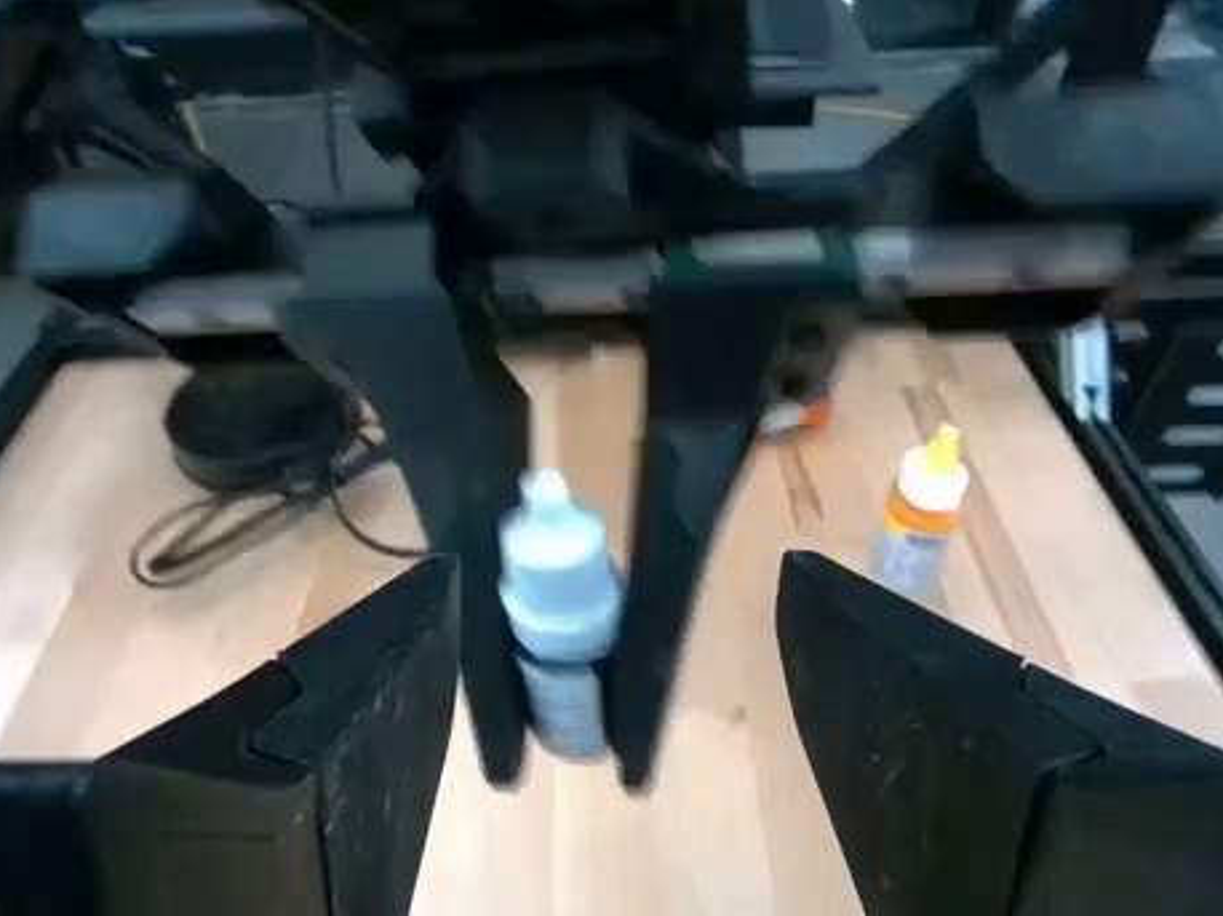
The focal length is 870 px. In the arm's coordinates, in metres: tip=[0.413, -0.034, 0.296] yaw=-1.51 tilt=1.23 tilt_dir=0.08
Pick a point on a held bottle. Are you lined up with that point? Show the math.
Held bottle: at (556, 610)
Where the gripper would land if lowered vertically: (628, 733)
Error right in the image: about -0.010 m
Error up in the image: about 0.011 m
Image right, in the arm's axes = (cos(yaw), sin(yaw)) = (cos(-1.51), sin(-1.51)) = (0.061, -0.998)
Image up, in the arm's axes = (-sin(yaw), cos(yaw)) = (0.998, 0.061)
Move = error right * image right + error up * image up = -0.010 * (0.061, -0.998) + 0.011 * (0.998, 0.061) = (0.010, 0.011) m
Target = tip + move = (0.413, -0.034) + (0.010, 0.011) = (0.423, -0.023) m
Distance to move = sqrt(0.010^2 + 0.011^2) = 0.015 m
Lined up (within 0.02 m)? 0.015 < 0.02, so yes
